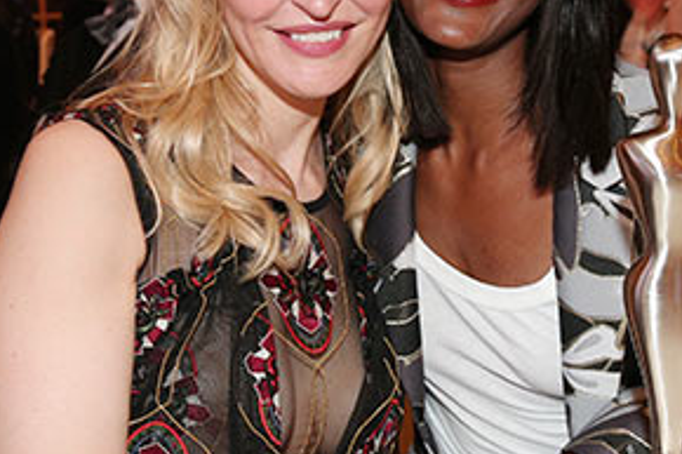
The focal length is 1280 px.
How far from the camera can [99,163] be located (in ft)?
4.39

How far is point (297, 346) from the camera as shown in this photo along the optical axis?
145 centimetres

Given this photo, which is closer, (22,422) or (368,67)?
(22,422)

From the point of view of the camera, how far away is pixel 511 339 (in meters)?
1.72

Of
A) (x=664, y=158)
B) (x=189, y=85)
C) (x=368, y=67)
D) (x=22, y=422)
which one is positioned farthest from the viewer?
(x=368, y=67)

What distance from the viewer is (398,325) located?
1.76 metres

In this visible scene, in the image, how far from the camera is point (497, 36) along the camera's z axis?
1.68 metres

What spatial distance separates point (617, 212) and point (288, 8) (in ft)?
1.62

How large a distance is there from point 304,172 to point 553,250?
0.35 meters

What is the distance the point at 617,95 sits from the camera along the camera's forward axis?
1650 millimetres

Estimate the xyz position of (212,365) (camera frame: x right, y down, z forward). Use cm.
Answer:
(-14, 15, 139)

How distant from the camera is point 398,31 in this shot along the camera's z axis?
5.90 feet

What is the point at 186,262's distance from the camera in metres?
1.39

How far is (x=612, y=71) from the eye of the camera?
1.66m

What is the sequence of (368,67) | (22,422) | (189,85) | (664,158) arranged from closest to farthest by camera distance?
(664,158), (22,422), (189,85), (368,67)

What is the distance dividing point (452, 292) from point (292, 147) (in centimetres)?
32

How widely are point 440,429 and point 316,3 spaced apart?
706 mm

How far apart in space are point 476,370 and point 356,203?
0.97 feet

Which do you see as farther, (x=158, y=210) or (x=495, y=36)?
(x=495, y=36)

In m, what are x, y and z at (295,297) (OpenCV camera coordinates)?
(-0.05, 0.08, 1.47)

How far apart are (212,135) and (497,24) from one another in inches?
17.0

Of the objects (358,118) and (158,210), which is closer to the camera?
(158,210)

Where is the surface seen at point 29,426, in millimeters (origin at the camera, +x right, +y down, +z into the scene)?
(-298, 191, 1246)
